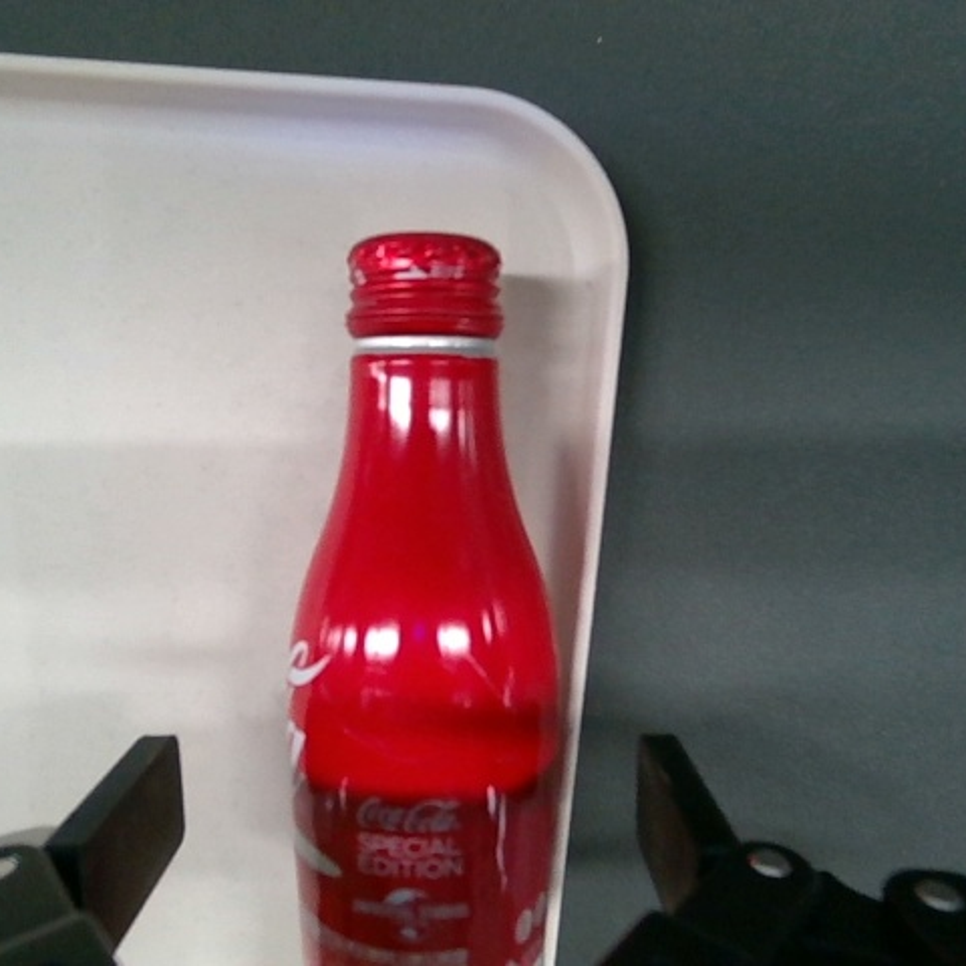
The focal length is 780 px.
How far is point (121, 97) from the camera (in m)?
0.161
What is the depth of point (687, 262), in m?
0.167
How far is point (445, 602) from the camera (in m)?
0.134
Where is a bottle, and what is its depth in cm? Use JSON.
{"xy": [425, 703], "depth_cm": 13.1}
